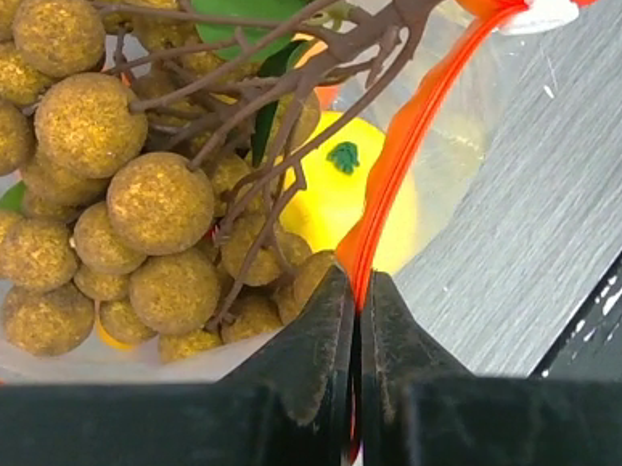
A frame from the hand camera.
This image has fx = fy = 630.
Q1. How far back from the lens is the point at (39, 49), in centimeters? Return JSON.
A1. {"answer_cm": 16.6}

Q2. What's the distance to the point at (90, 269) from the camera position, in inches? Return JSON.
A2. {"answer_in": 7.7}

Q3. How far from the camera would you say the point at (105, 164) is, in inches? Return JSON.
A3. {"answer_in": 6.6}

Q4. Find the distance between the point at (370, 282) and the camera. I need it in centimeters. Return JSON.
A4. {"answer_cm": 12.7}

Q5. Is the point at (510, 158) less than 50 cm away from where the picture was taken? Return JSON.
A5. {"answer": true}

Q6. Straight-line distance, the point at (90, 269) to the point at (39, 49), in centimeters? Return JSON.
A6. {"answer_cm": 6.6}

